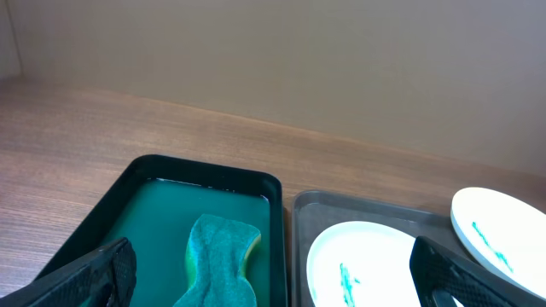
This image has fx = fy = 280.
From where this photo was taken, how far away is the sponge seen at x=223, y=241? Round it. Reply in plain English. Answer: 0.26 meters from the camera.
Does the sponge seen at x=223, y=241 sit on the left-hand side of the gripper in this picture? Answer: yep
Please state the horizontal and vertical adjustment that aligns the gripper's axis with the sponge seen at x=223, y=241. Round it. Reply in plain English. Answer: You'd move 0.05 meters to the left and 0.12 meters down.
